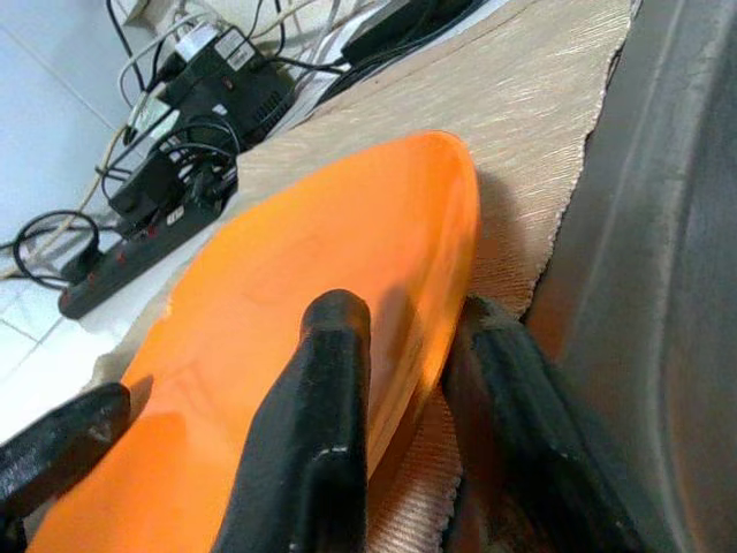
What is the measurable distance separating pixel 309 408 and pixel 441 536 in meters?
0.04

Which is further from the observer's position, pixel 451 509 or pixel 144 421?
pixel 144 421

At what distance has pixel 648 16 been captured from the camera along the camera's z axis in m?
0.19

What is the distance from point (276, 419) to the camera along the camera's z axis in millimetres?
63

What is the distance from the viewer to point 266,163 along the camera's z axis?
0.42m

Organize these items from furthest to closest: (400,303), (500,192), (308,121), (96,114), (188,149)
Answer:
(96,114)
(188,149)
(308,121)
(500,192)
(400,303)

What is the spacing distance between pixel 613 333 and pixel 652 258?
0.02 metres

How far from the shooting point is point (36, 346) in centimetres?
61.7

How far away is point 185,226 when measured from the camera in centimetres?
45.3

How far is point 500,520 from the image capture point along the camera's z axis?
0.07m

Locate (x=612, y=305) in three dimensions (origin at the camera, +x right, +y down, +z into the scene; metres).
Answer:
(0.056, 0.009, 0.106)

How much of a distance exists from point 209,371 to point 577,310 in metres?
0.17

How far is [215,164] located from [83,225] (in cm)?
26.0

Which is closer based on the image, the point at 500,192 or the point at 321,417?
the point at 321,417

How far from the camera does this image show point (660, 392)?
0.290ft

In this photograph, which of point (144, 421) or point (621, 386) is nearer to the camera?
point (621, 386)

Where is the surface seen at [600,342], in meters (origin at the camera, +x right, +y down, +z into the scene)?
(0.051, 0.016, 0.101)

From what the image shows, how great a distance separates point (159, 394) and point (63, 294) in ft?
1.32

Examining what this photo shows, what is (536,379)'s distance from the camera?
7.0 cm

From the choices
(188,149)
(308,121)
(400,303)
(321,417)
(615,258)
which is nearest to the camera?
(321,417)

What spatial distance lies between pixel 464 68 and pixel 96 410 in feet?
0.89

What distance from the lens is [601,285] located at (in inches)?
4.40

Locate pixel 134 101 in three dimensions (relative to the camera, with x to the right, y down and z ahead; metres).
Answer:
(-0.339, -0.241, 0.661)
